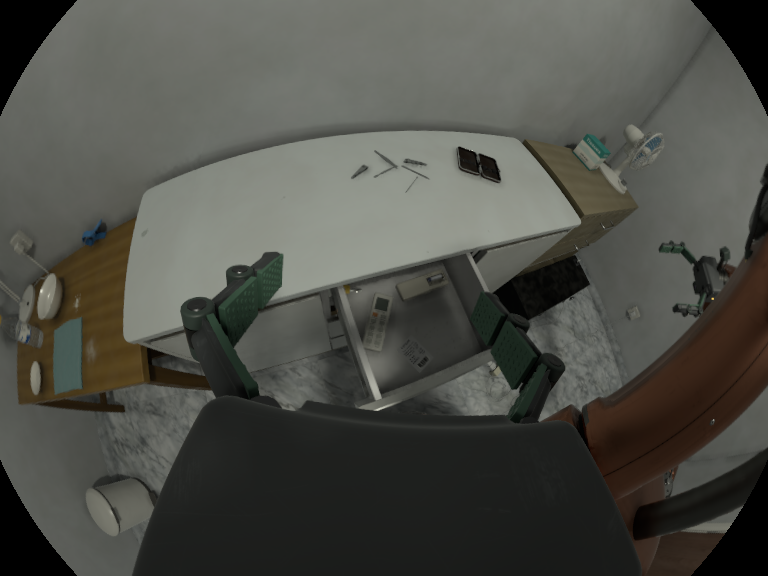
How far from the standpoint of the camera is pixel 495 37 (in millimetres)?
377

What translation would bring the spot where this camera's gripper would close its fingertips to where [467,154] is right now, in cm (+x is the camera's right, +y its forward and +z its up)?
(23.1, 43.7, 36.8)

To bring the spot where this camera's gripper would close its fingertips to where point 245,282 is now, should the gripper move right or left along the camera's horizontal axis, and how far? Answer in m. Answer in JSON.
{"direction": "left", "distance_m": 0.068}

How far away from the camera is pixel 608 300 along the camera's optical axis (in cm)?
140.3

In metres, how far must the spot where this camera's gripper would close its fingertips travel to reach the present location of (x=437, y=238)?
0.331

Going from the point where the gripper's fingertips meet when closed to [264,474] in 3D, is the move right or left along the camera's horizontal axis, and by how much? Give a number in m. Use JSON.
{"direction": "left", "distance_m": 0.018}

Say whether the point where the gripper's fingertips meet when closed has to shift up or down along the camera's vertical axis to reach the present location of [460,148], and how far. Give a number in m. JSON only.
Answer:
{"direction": "up", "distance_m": 0.387}

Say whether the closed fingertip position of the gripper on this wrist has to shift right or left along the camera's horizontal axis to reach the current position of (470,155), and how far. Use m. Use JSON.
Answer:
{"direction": "right", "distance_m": 0.240}

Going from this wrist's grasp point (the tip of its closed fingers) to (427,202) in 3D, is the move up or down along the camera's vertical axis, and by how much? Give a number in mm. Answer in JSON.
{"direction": "up", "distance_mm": 179}

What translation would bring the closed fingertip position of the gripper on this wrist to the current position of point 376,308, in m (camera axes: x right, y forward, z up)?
(-0.016, 0.397, -0.046)

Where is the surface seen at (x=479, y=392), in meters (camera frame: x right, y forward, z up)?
(0.486, 1.152, -0.531)

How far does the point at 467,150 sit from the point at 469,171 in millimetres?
104

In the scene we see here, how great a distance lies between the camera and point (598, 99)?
23.15 inches

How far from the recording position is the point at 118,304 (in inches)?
14.86

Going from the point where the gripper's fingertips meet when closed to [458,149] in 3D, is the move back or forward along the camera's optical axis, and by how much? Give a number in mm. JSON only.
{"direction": "forward", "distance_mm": 439}

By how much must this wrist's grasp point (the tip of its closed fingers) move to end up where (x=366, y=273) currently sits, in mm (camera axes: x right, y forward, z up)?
(-28, 246, 24)

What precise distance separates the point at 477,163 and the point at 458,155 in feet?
0.188

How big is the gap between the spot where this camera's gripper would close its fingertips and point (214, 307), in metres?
0.107

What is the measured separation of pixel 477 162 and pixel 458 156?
0.057 metres

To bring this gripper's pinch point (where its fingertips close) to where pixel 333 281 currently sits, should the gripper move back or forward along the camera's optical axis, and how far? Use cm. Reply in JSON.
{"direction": "forward", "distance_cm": 23.1}
